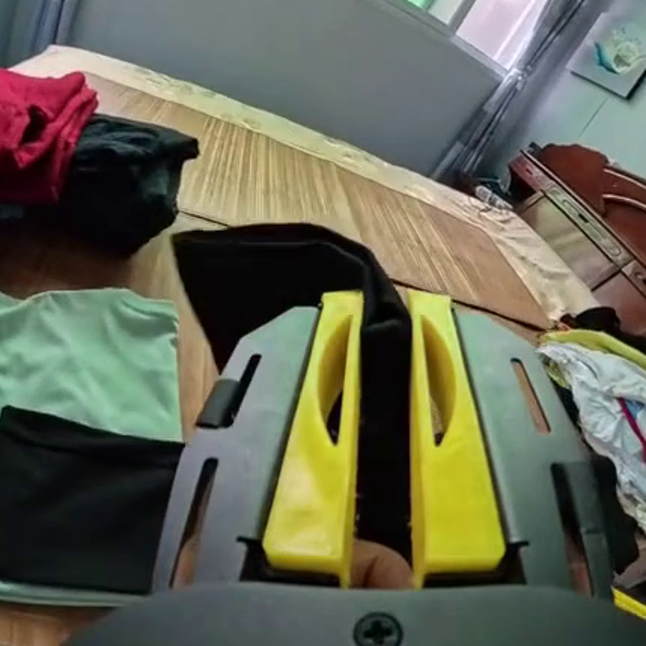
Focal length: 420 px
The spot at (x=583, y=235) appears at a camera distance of 193.1 cm.
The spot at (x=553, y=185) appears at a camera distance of 219.6 cm.
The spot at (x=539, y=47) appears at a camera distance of 234.1 cm.
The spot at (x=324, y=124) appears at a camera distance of 255.9 cm.
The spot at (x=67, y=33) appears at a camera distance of 184.4 cm.
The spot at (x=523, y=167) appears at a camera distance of 245.3 cm.
